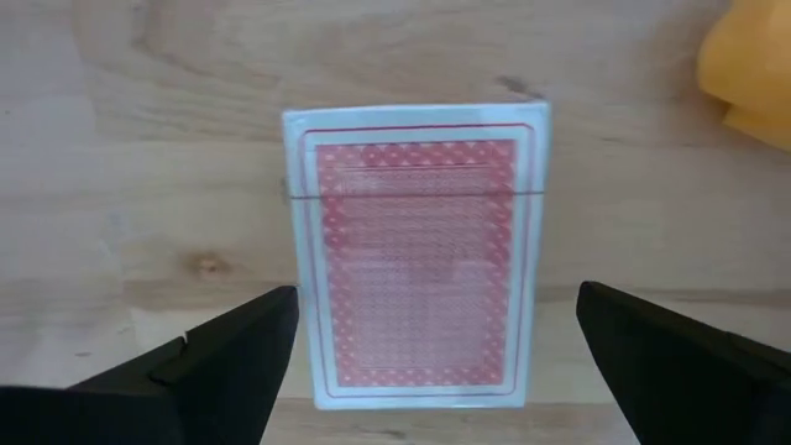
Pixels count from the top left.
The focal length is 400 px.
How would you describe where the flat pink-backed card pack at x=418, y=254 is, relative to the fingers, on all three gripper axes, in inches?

You'd move 0.2 in left, 0.3 in up and 0.6 in forward.

